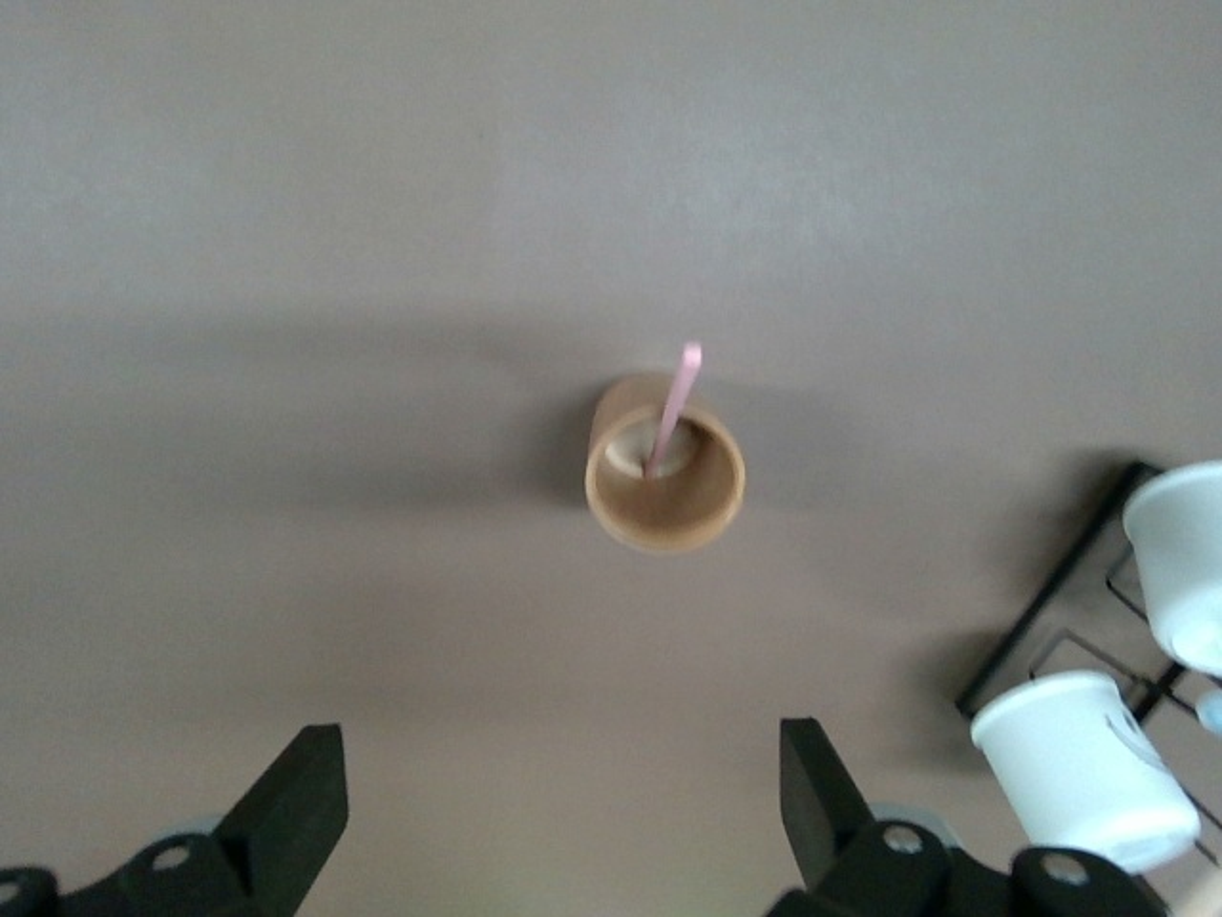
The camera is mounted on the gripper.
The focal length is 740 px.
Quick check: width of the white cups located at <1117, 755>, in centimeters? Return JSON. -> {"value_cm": 8.5}
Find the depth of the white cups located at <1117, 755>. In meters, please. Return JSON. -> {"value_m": 0.409}
